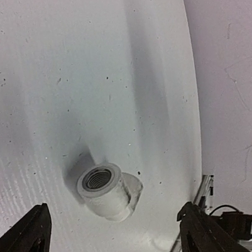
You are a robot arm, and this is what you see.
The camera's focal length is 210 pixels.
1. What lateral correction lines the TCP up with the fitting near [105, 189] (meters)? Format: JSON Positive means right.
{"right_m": -0.010}
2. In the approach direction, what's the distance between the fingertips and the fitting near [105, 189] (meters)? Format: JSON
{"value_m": 0.046}
